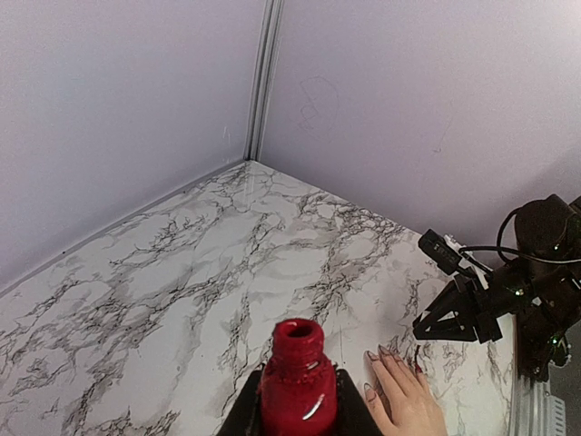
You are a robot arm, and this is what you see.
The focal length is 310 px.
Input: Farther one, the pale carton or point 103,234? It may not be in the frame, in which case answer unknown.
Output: unknown
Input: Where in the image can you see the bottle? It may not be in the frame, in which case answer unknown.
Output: 296,359
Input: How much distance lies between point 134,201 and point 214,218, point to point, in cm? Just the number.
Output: 17
